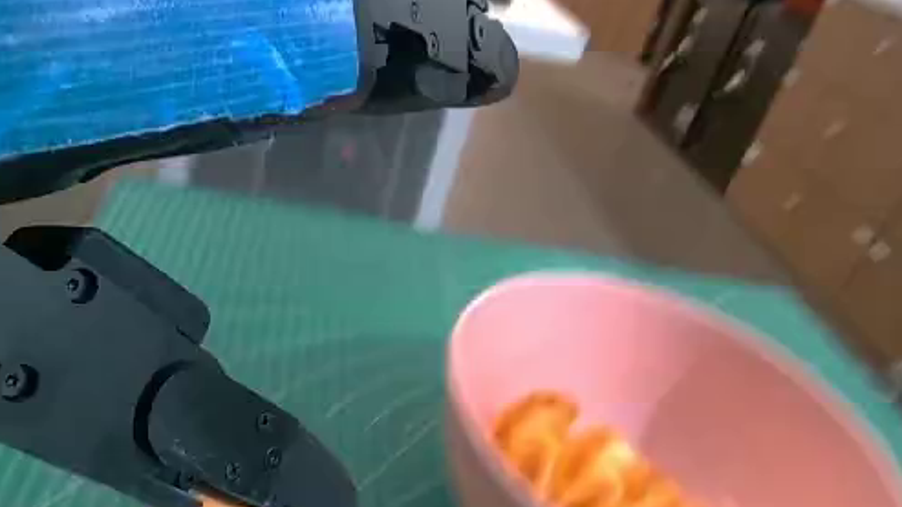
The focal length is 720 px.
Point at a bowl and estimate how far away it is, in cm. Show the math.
Pixel: (809, 496)
Edges: (451, 470), (897, 470)
Apparent span = 897 - 451 = 446 px
True span ~ 18.5 cm
Distance = focal length * true span / apparent span = 720 * 18.5 / 446 = 29.9 cm
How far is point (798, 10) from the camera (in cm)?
231.4
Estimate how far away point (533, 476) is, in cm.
31.8
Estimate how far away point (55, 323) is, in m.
0.080
